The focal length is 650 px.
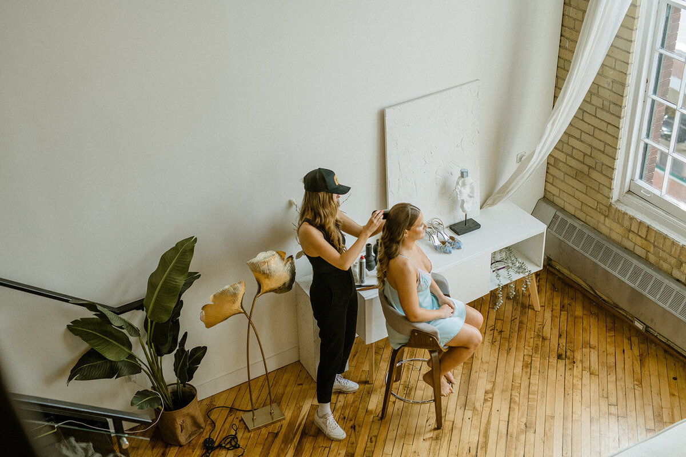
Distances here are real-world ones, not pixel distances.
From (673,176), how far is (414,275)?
2.16m

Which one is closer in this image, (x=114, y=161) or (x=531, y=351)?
(x=114, y=161)

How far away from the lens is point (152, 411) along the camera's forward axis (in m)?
4.04

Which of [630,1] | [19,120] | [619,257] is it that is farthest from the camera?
[619,257]

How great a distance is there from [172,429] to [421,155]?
2419 millimetres

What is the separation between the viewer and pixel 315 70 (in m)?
3.84

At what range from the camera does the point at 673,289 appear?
177 inches

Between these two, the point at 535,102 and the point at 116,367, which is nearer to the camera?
the point at 116,367

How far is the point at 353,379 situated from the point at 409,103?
6.36 feet

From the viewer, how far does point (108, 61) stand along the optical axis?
3.24 meters

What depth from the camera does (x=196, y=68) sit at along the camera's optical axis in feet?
11.4

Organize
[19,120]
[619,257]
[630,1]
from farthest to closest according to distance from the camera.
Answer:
[619,257] → [630,1] → [19,120]

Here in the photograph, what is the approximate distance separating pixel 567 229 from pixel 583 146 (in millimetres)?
717

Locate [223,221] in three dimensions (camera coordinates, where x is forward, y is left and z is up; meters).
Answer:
(3.95, 0.73, 0.04)

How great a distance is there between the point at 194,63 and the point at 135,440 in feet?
6.38

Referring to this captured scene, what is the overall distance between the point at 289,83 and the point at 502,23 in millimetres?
1654

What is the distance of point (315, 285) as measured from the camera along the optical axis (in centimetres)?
384

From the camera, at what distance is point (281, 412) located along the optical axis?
169 inches

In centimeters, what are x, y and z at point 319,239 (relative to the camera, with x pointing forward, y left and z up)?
(362, 13, -6)

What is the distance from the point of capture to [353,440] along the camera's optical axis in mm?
4082

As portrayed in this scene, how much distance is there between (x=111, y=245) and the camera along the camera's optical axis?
12.0 feet

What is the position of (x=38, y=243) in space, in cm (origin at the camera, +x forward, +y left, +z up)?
(344, 162, -8)
